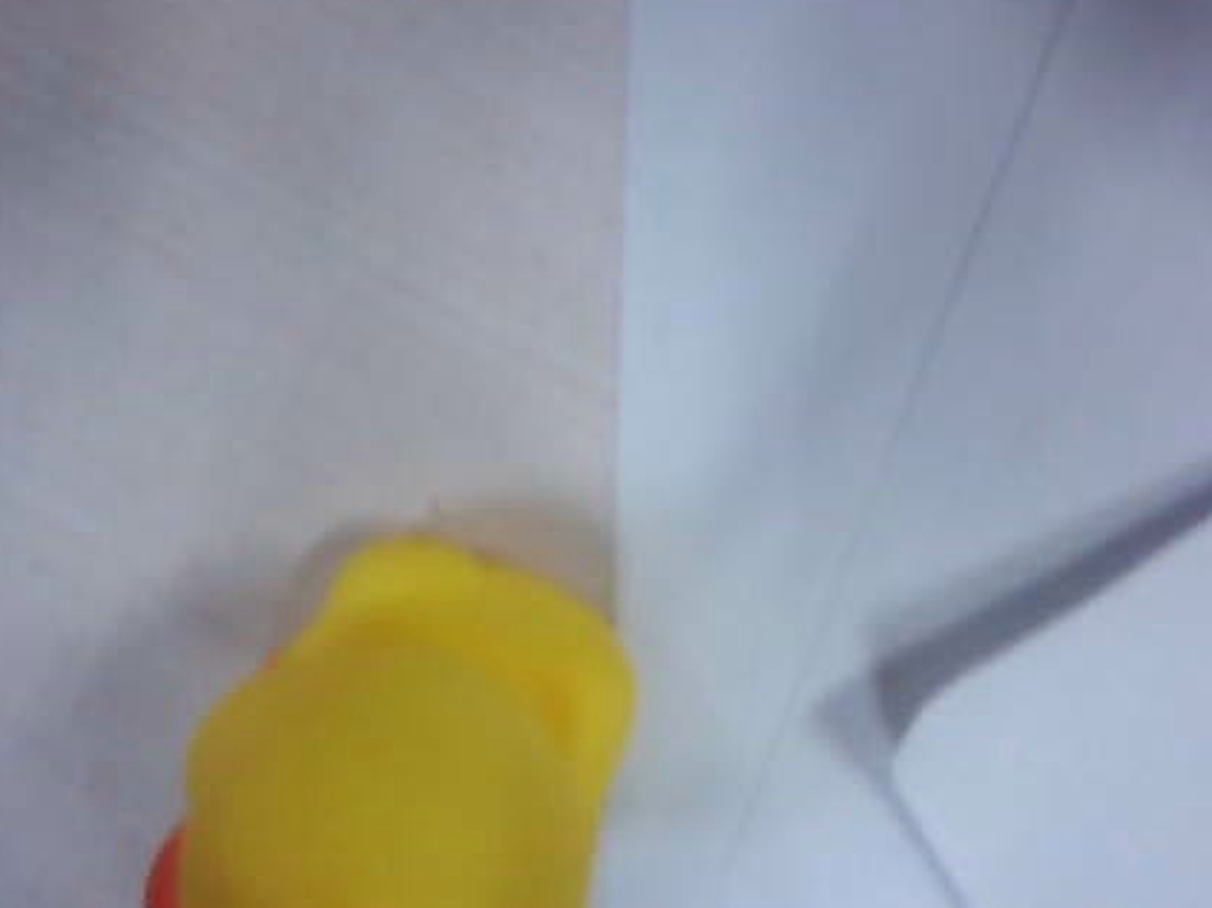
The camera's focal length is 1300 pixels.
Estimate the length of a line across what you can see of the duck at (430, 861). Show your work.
True size ≈ 3.5 cm
Opposite edges: (184, 806), (587, 897)
Size in pixels = √((587 - 184)² + (897 - 806)²) = 413 px
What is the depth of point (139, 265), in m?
0.138
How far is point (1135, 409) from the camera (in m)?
0.134
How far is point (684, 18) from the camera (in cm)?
13.0
